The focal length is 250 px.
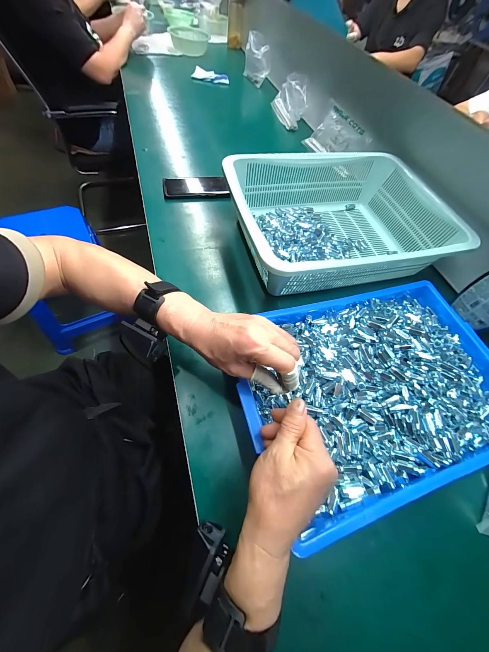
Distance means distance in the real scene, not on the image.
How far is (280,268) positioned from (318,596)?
1.298 feet

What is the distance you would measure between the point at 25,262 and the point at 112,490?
1.072ft

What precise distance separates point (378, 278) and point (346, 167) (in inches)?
11.13

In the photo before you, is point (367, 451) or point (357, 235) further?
point (357, 235)

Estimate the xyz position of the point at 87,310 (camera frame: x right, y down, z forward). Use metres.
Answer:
(-0.641, -0.068, 0.992)

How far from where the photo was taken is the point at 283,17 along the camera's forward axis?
94.2 cm

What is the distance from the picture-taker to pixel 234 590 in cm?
21.3

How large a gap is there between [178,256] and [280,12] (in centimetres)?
121.0

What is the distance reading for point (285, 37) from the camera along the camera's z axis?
0.997 meters

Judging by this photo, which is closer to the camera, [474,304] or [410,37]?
[474,304]

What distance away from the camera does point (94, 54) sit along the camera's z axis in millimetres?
829

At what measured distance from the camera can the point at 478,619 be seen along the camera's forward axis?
0.977ft

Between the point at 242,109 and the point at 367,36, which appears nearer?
the point at 242,109

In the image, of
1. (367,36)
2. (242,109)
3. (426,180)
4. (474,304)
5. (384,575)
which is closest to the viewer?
(384,575)

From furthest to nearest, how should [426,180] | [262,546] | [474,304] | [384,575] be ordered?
[426,180]
[474,304]
[384,575]
[262,546]

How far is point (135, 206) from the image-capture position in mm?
1848

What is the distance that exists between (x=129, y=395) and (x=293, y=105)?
3.466 feet

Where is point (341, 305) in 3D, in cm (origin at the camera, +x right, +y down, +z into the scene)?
(17.2, -3.8, 44.1)

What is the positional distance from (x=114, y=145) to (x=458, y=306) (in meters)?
1.483

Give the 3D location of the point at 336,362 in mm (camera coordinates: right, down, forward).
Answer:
(140, 55, 382)

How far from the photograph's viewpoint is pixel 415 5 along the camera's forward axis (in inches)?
45.61

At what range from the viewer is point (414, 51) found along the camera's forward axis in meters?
1.148

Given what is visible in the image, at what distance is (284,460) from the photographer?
9.41 inches
